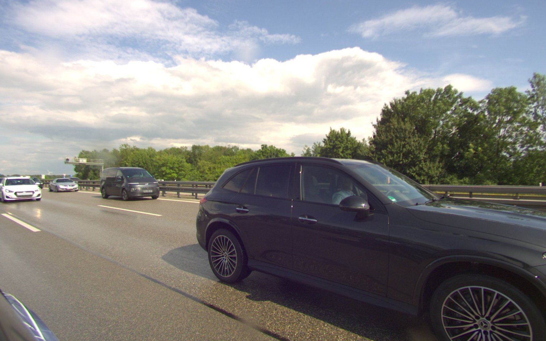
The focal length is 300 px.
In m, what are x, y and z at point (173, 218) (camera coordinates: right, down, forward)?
(-3.28, 1.57, 9.80)

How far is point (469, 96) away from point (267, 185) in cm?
3708

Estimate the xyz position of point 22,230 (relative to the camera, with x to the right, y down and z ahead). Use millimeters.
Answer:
(-6910, 1613, 8084)

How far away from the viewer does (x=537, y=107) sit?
27.7 metres

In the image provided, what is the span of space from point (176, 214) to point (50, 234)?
4.18m

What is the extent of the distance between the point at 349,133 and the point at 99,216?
33796mm

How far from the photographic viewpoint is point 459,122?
103 ft

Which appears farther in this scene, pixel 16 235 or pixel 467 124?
pixel 467 124

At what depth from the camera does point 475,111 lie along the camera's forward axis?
103ft

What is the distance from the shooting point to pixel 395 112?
36.6 meters

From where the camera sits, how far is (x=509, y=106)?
29005 millimetres

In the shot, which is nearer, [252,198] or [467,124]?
[252,198]

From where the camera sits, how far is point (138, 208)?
13.2 metres

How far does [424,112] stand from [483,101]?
5.60 m

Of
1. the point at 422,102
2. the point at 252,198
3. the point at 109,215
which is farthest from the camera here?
the point at 422,102

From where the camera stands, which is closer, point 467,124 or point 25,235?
point 25,235

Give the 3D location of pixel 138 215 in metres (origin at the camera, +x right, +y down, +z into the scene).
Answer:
(-4.88, 1.60, 10.71)

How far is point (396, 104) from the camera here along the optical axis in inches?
1533

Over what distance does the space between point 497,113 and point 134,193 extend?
106ft

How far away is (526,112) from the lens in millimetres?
30441

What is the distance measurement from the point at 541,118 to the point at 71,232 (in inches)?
1413

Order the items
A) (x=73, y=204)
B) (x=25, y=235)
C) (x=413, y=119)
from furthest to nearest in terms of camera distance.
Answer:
(x=413, y=119) > (x=73, y=204) > (x=25, y=235)

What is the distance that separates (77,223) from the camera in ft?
30.4
